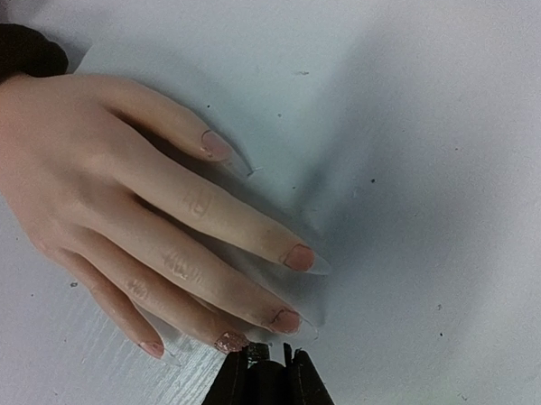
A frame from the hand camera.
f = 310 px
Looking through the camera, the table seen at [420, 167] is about 12.6 centimetres away.
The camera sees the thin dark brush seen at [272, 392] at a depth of 7.1 centimetres.
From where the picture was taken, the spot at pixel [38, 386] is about 12.3 centimetres away.
